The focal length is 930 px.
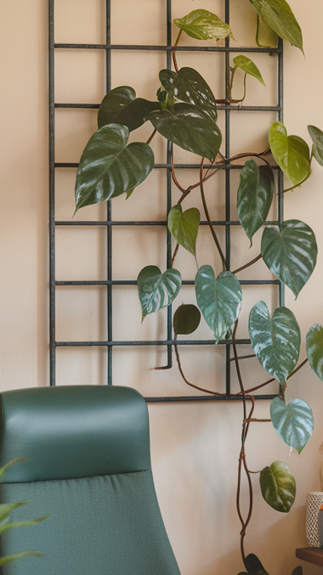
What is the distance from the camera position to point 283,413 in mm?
2648

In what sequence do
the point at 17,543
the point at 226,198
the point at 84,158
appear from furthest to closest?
the point at 226,198
the point at 84,158
the point at 17,543

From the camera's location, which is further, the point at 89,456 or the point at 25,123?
the point at 25,123

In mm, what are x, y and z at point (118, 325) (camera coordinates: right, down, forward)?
(-131, 117, 2842)

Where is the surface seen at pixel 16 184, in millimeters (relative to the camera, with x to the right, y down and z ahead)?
(-431, -304, 2797)

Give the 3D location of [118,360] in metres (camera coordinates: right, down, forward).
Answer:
(-0.13, 0.22, 2.83)

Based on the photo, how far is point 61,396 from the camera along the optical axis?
7.21ft

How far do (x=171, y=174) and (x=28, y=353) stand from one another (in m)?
0.70

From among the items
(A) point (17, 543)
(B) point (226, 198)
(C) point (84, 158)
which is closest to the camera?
(A) point (17, 543)

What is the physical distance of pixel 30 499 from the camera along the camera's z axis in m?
2.12

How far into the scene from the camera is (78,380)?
2.80 m

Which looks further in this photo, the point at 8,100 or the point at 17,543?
the point at 8,100

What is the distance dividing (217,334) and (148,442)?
0.41 metres

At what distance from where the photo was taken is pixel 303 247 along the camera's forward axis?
2701 millimetres

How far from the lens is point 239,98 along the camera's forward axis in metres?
2.93

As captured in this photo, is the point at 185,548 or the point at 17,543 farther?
the point at 185,548

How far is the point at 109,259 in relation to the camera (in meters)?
2.82

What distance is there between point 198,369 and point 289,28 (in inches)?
41.4

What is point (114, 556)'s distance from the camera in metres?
2.14

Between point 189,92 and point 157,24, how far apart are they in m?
0.36

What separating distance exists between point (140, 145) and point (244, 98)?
0.53 meters

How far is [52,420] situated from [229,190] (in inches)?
43.2

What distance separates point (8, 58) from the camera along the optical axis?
2.81 metres
